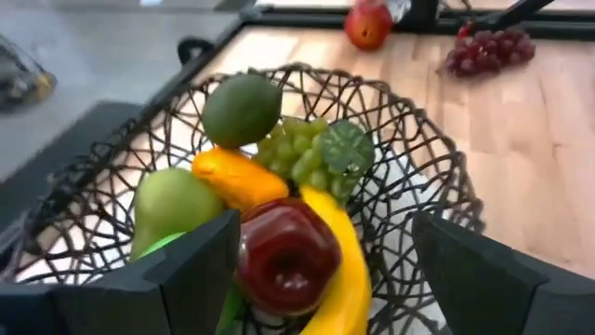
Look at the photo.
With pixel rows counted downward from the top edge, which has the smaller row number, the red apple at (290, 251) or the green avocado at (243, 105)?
the green avocado
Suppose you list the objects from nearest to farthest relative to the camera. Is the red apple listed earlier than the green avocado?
yes
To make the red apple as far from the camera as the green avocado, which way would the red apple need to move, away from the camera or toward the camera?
away from the camera
